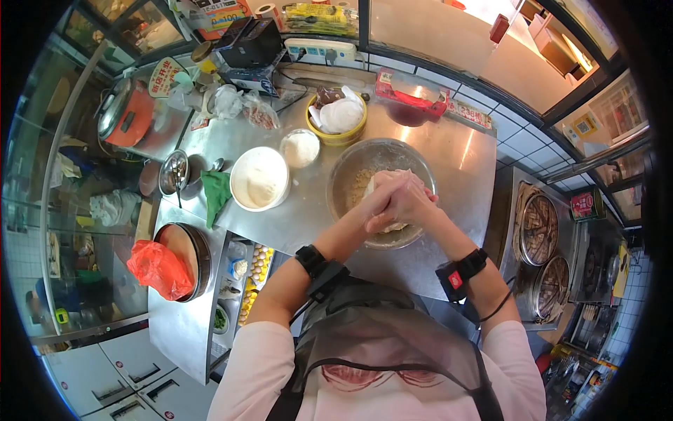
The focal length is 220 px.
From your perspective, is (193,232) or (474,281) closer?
(474,281)

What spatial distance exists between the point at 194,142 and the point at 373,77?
27.78 inches

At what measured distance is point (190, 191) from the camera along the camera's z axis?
70.1 centimetres

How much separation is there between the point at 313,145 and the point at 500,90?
0.610 meters

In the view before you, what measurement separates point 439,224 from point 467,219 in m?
0.322

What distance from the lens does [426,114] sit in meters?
0.597

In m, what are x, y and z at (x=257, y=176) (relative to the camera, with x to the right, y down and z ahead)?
(-0.222, -0.090, 0.625)

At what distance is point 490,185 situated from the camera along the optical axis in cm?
54.3

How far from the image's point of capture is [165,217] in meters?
0.692

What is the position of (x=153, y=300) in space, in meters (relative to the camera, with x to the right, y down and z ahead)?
(-0.818, 0.436, 0.668)

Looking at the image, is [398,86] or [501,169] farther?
[501,169]

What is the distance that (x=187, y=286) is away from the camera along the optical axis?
0.597m

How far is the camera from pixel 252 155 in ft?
1.898

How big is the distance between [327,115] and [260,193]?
30.1 cm

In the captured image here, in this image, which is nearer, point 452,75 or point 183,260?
point 452,75

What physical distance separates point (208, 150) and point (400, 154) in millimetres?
663

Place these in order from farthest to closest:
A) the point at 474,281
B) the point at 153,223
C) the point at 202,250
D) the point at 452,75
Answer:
1. the point at 153,223
2. the point at 202,250
3. the point at 452,75
4. the point at 474,281

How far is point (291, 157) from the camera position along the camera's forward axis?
0.624 metres

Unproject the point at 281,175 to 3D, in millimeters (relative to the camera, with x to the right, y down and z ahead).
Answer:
(-146, -92, 625)

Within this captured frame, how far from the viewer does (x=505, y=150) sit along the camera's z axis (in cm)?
65.4

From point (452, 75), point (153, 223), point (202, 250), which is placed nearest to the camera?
point (452, 75)

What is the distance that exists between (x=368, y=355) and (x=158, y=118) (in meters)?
1.201

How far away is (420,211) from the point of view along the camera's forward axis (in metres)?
0.333
